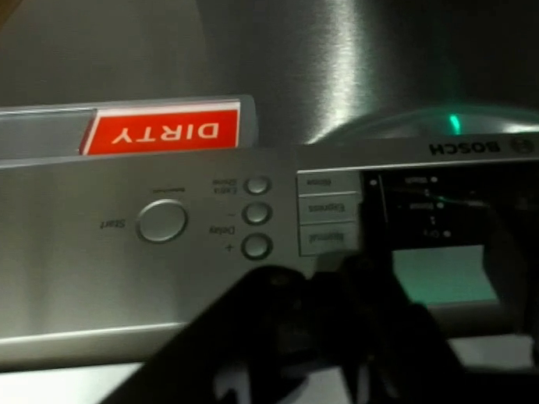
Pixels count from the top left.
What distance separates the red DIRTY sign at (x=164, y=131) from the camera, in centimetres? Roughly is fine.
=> 30 cm.
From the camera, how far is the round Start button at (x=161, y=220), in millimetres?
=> 246 mm.
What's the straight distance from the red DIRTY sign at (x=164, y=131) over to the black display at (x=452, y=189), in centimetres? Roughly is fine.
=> 15 cm.
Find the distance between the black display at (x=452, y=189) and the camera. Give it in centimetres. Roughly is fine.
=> 26 cm.
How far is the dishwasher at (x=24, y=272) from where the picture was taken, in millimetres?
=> 232 mm.
